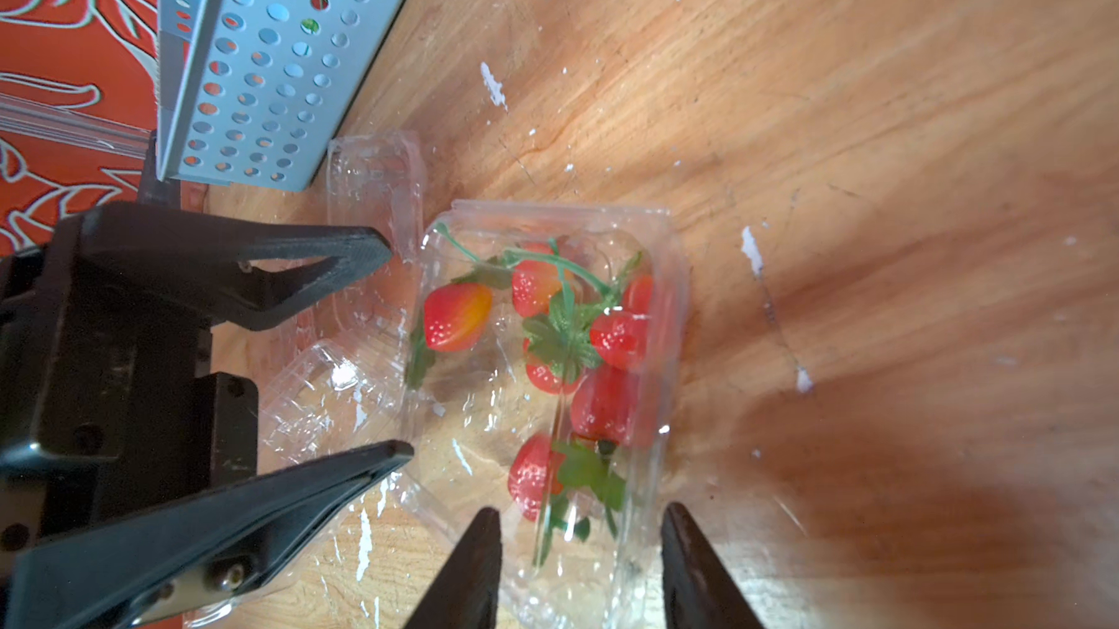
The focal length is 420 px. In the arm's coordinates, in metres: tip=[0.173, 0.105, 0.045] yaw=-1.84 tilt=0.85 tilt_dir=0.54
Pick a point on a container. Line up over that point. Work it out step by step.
Container: at (499, 352)
Where the gripper would land: (655, 492)
Error right in the picture ≈ -0.065 m
Error up in the picture ≈ 0.034 m
Picture right, in the arm's axes = (cos(yaw), sin(yaw)) = (cos(-1.84), sin(-1.84)) = (-0.266, -0.964)
Picture up, in the arm's axes = (-sin(yaw), cos(yaw)) = (0.964, -0.266)
Move = error right × picture right + error up × picture up = -0.065 × (-0.266, -0.964) + 0.034 × (0.964, -0.266) = (0.050, 0.054) m
Target = tip + move = (0.173, 0.105) + (0.050, 0.054) = (0.223, 0.159) m
Distance to move = √(0.050² + 0.054²) = 0.074 m
Lined up already (within 0.02 m)? 0.074 ≥ 0.02, so no
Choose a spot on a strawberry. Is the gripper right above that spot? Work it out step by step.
Strawberry: at (528, 492)
Where the gripper would land: (655, 492)
Error right in the picture ≈ -0.038 m
Error up in the picture ≈ -0.005 m
Picture right, in the arm's axes = (cos(yaw), sin(yaw)) = (cos(-1.84), sin(-1.84)) = (-0.266, -0.964)
Picture up, in the arm's axes = (-sin(yaw), cos(yaw)) = (0.964, -0.266)
Move = error right × picture right + error up × picture up = -0.038 × (-0.266, -0.964) + (-0.005) × (0.964, -0.266) = (0.005, 0.038) m
Target = tip + move = (0.173, 0.105) + (0.005, 0.038) = (0.178, 0.143) m
Distance to move = √(0.005² + 0.038²) = 0.038 m
Lined up (within 0.02 m)? 0.038 ≥ 0.02, so no
